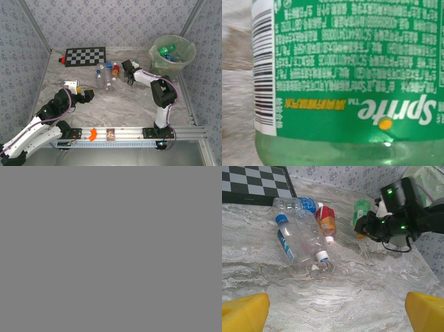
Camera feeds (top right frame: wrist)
What's the z-distance of the spot at (251, 54) from the camera?

The range from the camera to the spot at (251, 54) is 16.5 cm.

Tell me how far into the scene the green Sprite bottle at pixel (360, 79) sits, measured from the camera.

Seen from the camera, the green Sprite bottle at pixel (360, 79) lies at a depth of 5.6 cm.

Need depth of the spot at (266, 104) from the camera.

The spot at (266, 104) has a depth from the camera of 6.9 cm.

Estimate the distance from the camera to the spot at (298, 69).

The spot at (298, 69) appears at a camera distance of 6.1 cm.

Where along the depth axis is the spot at (286, 145), counting from the camera?

From the look of it, the spot at (286, 145) is 6.3 cm from the camera.

Distance from the green Sprite bottle at pixel (360, 79) to the spot at (298, 69)?

The direct distance between the spot at (298, 69) and the green Sprite bottle at pixel (360, 79) works out to 1.5 cm.

What's the z-distance of the spot at (281, 76) from the camera?

The spot at (281, 76) lies at roughly 6.5 cm from the camera.

